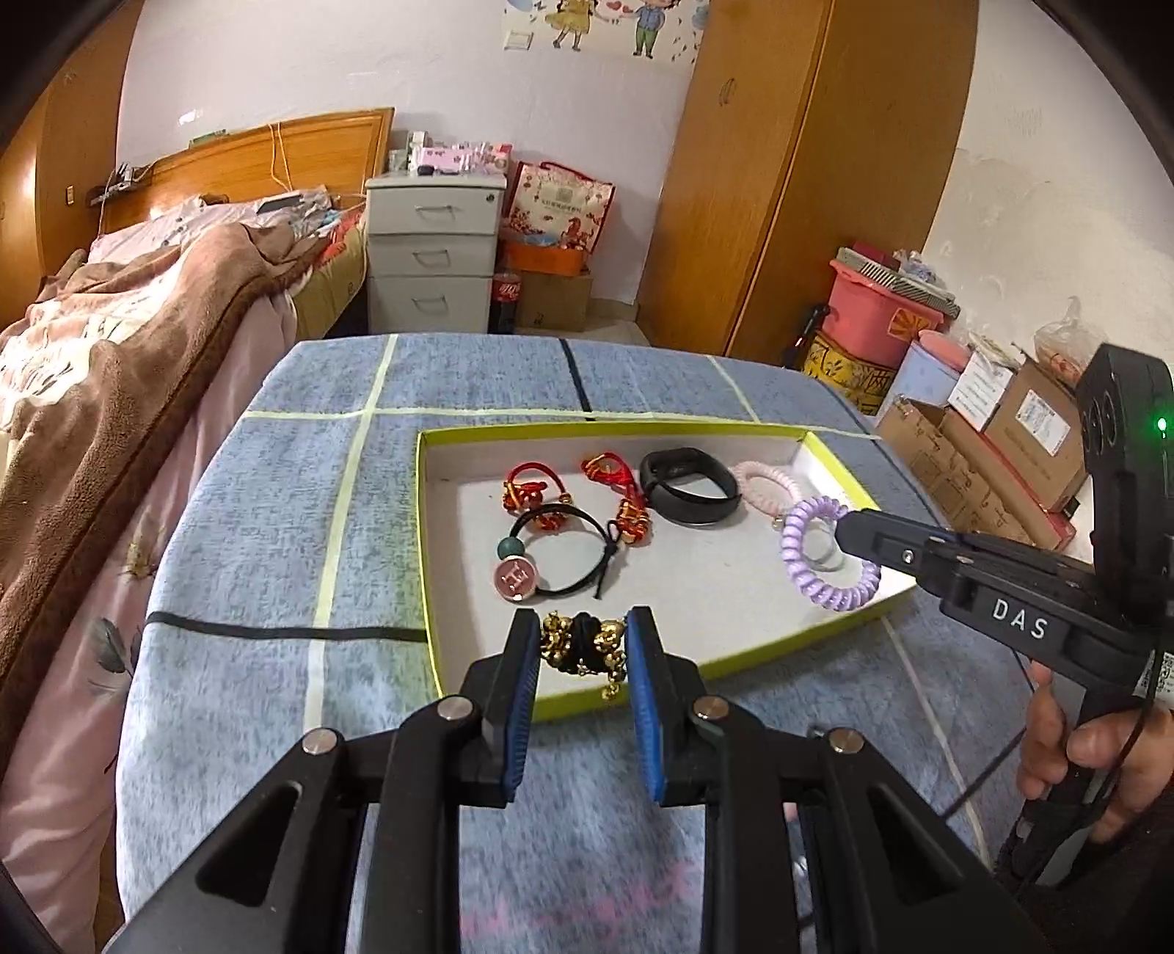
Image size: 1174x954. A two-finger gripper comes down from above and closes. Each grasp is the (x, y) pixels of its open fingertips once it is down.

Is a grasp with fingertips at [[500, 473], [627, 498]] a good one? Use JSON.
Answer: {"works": false, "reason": "slips"}

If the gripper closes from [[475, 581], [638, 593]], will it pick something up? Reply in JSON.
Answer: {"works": false, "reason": "slips"}

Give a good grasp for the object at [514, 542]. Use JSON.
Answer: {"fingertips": [[484, 530], [635, 547]]}

